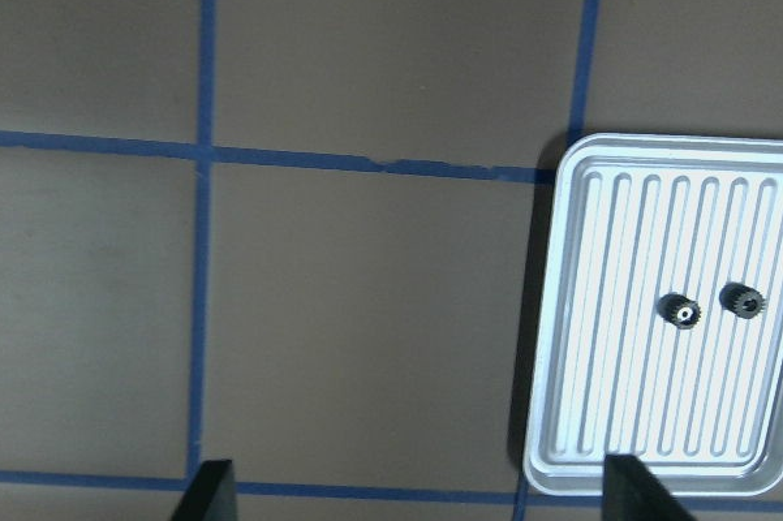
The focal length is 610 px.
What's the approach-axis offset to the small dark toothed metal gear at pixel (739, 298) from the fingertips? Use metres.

0.25 m

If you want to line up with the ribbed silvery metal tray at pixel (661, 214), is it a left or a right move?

right

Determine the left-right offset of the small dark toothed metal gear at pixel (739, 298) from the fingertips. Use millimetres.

right 239 mm

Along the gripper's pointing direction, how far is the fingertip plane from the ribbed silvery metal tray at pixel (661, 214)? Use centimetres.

26 cm

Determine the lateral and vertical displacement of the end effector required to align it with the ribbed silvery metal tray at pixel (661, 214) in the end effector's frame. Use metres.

right 0.18 m / up 0.06 m

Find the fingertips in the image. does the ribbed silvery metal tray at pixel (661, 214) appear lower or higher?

higher

